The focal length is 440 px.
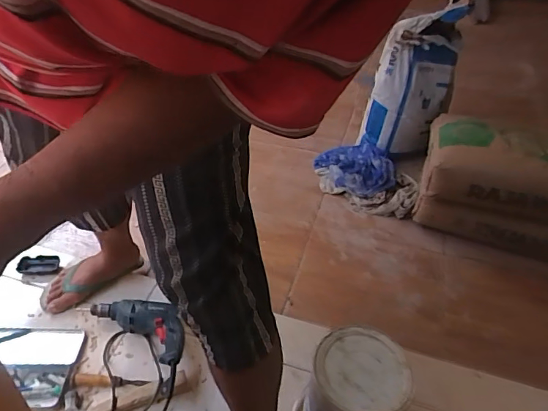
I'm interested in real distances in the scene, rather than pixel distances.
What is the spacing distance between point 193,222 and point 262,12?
320 mm

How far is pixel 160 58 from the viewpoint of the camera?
0.863ft

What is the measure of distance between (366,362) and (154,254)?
1.567ft

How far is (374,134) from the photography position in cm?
163.9

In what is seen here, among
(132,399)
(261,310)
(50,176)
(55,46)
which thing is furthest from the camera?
(132,399)

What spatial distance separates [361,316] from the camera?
110.6 centimetres

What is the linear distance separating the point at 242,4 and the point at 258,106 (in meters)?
0.124

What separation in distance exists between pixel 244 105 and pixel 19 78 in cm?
26.9

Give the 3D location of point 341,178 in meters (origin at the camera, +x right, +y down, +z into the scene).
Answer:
(0.234, -0.095, 1.547)

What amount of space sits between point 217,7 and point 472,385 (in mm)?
1006

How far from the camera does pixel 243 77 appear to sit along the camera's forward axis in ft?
1.048

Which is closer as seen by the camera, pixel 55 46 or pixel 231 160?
pixel 55 46

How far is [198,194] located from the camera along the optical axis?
49.3cm

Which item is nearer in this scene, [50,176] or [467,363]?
[50,176]

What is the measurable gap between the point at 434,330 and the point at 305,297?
1.065 ft

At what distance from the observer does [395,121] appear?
1607 mm

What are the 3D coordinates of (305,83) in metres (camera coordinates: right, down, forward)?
(0.023, -0.091, 0.326)

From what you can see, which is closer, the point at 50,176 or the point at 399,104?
the point at 50,176

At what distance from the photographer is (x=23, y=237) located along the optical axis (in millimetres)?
326

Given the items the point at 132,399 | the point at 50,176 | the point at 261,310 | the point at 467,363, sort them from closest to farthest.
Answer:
1. the point at 50,176
2. the point at 261,310
3. the point at 132,399
4. the point at 467,363

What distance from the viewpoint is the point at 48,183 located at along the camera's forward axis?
12.36 inches

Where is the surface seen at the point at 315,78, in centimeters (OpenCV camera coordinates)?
(3.0, -9.4, 32.4)

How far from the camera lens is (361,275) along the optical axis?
4.067 ft
